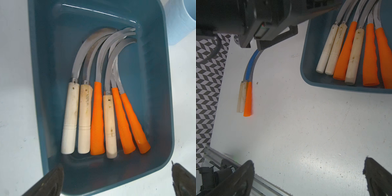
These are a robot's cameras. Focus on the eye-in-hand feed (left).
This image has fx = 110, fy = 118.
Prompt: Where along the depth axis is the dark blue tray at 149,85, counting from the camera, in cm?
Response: 27.5

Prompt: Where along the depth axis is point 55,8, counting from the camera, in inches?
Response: 9.1

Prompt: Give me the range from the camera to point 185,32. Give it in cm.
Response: 27.3

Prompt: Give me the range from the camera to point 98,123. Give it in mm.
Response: 228

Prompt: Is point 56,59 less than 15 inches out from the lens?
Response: yep

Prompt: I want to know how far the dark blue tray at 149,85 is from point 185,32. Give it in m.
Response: 0.160

